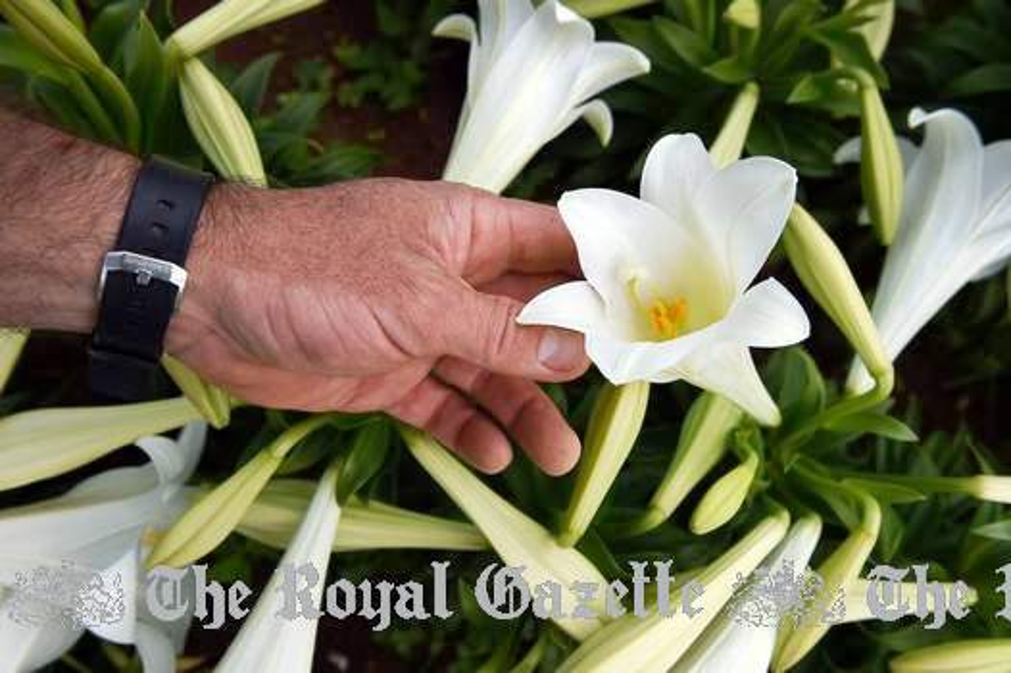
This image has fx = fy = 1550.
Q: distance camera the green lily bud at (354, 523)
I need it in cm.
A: Depth: 53.8 centimetres.
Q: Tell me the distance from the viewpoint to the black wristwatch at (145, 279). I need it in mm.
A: The depth is 480 millimetres.
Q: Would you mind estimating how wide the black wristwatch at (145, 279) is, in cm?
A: Around 2.6 centimetres across.
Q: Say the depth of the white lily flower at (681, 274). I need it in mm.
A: 494 millimetres from the camera.
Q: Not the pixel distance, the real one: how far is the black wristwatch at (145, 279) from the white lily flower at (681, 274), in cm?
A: Looks like 16.8 centimetres.
